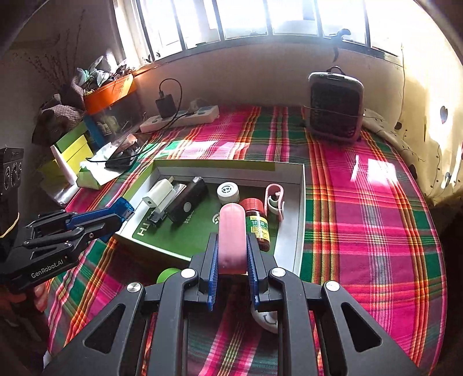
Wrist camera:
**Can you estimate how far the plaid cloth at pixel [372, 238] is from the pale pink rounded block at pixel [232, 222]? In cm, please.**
approximately 17.5 cm

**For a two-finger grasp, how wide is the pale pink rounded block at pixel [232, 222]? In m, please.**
approximately 0.017 m

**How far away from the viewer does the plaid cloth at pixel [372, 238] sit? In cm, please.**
approximately 15.6 cm

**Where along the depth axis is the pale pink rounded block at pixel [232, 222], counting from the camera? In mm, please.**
approximately 116 mm

